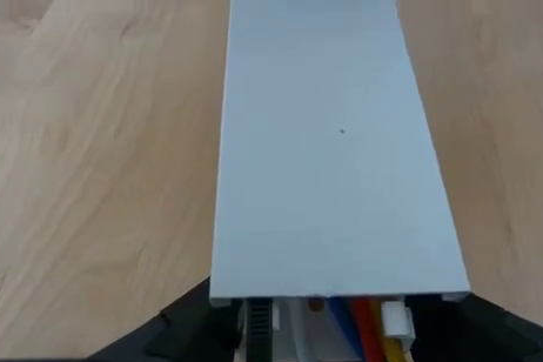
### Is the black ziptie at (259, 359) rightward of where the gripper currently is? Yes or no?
No

